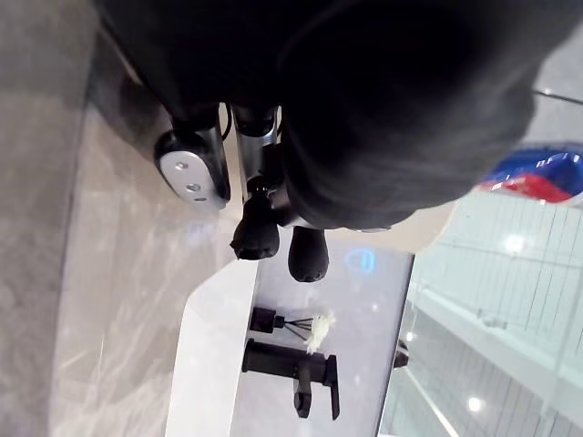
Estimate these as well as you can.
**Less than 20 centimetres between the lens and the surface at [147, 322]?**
yes

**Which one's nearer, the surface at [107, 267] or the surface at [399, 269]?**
the surface at [107, 267]

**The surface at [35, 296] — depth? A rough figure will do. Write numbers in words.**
six centimetres

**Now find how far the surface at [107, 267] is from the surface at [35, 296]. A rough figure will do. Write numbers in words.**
two centimetres

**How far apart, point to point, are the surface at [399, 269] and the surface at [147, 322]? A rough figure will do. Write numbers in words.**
forty-eight centimetres

